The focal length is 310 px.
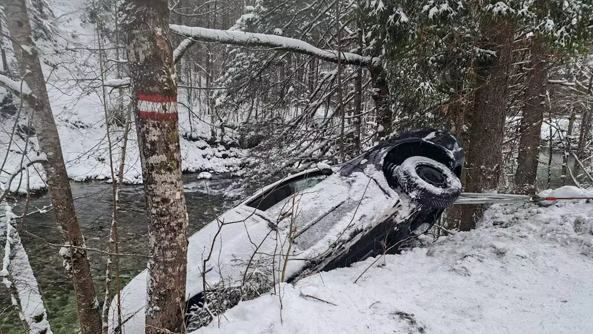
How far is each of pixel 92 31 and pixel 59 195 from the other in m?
2.03

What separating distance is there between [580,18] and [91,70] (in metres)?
6.27

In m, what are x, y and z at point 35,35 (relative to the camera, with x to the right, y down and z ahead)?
(-3.03, -1.53, 3.57)

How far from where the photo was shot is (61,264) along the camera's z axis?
702cm

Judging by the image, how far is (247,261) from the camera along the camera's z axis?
2.89m

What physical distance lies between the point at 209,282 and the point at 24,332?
4906mm

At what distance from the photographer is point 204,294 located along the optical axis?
7.98ft

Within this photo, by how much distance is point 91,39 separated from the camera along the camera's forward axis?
391 centimetres

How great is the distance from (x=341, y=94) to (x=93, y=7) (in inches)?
168

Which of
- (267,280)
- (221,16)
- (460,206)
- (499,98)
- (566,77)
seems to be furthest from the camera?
(221,16)

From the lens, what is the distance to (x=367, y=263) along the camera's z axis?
3.21 metres

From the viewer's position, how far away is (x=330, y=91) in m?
7.25

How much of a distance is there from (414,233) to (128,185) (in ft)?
38.2

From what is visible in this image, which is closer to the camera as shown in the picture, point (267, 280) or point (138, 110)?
point (138, 110)

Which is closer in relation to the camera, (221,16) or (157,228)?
(157,228)

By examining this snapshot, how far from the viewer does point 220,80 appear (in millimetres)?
7582

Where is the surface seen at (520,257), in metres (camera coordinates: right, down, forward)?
(2.20, 0.89, 3.03)

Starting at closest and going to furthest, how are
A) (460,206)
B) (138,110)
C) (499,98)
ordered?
(138,110) → (499,98) → (460,206)

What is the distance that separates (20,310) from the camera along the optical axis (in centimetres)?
344

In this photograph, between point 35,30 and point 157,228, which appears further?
point 35,30

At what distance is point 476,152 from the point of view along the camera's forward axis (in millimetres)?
5152

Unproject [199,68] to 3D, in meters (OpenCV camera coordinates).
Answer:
(-7.61, -7.72, 24.19)

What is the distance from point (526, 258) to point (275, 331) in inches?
101
